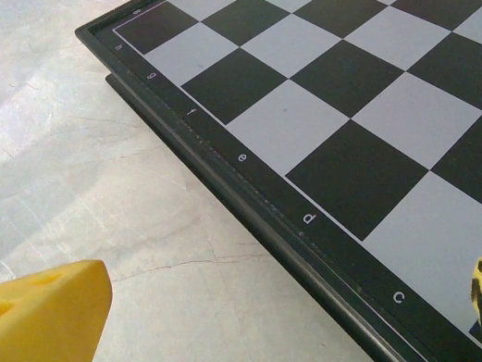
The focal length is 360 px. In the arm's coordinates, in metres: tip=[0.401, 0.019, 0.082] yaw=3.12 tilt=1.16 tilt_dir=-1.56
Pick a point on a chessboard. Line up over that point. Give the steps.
Chessboard: pixel (362, 75)
Going straight down, the gripper lands at: (306, 339)
Error right in the picture ~ 0.035 m
Error up in the picture ~ 0.105 m
Picture right, in the arm's axes = (cos(yaw), sin(yaw)) = (cos(3.12), sin(3.12)) = (-1.000, 0.022)
Picture up, in the arm's axes = (-sin(yaw), cos(yaw)) = (-0.022, -1.000)
Move = error right * picture right + error up * picture up = 0.035 * (-1.000, 0.022) + 0.105 * (-0.022, -1.000) = (-0.037, -0.104) m
Target = tip + move = (0.401, 0.019) + (-0.037, -0.104) = (0.364, -0.085) m
Length of the move = sqrt((-0.037)**2 + (-0.104)**2) = 0.110 m
Lined up before moving (within 0.02 m)? 0.110 >= 0.02, so no
